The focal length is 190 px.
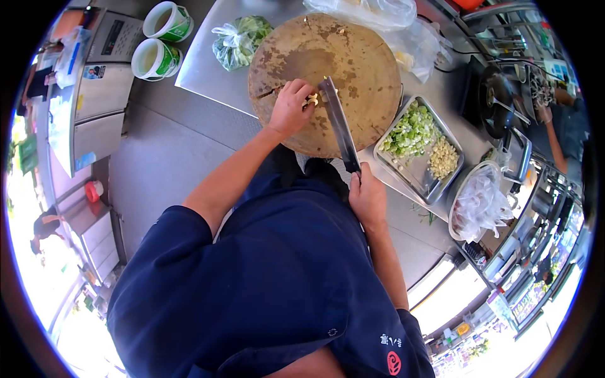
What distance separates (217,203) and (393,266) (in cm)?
38.3

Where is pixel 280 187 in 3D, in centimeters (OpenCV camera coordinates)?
(-4.7, 0.9, 44.2)

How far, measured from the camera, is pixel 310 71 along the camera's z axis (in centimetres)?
44.3

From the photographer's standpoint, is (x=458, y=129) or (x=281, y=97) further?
(x=458, y=129)

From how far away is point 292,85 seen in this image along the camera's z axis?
408 millimetres

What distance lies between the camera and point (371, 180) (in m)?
0.380

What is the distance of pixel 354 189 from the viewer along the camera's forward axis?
404 millimetres

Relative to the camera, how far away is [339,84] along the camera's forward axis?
456 millimetres

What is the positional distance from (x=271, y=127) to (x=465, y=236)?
809 millimetres

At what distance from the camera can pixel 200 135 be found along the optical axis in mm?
1345

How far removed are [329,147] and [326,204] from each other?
8.25 inches

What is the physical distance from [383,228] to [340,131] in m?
0.233

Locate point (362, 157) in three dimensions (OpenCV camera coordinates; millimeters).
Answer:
(203, -86, 625)

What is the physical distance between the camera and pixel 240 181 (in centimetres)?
36.9

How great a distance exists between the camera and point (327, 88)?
0.380m

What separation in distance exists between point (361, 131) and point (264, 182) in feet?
0.956

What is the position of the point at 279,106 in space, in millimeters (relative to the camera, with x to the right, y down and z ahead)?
(-51, -177, 424)

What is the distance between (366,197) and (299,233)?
17.4cm

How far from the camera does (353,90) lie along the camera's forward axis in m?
0.458
